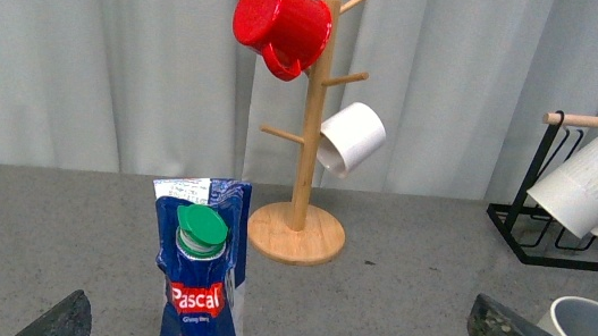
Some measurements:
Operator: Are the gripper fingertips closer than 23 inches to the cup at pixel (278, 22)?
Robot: Yes.
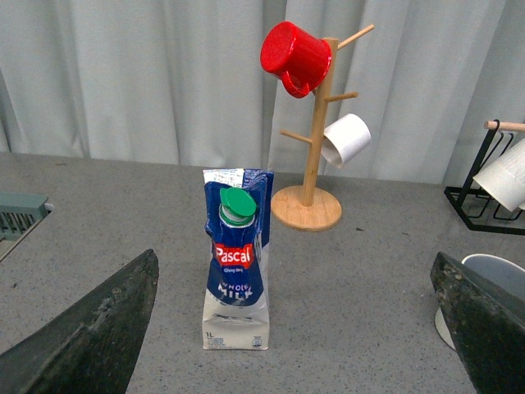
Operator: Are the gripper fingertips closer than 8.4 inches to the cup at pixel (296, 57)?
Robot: No.
